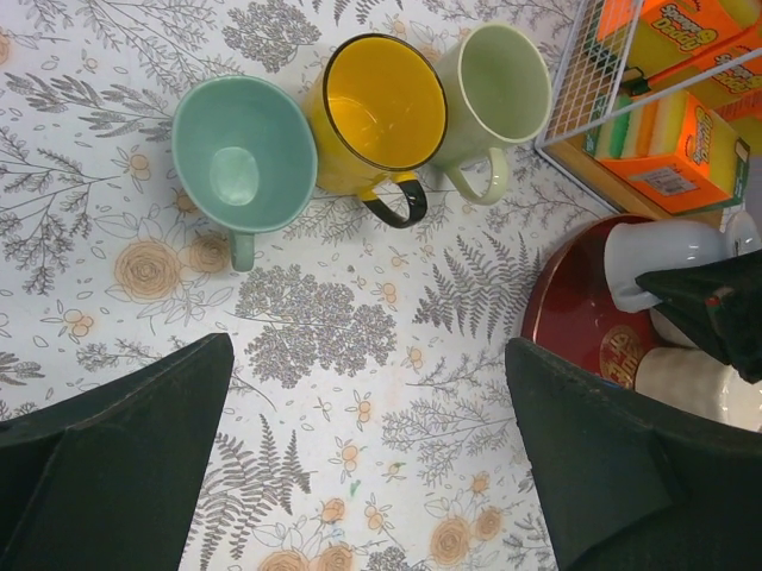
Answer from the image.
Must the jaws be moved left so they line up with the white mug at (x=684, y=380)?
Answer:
no
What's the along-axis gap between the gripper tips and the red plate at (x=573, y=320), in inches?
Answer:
7.7 inches
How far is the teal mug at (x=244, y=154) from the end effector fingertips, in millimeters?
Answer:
233 millimeters
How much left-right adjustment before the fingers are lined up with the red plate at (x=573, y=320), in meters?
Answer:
0.203 meters right
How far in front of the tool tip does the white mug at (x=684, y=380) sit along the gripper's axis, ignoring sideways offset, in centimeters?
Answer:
14.5 centimeters
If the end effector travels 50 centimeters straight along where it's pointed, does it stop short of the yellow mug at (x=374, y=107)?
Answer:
no
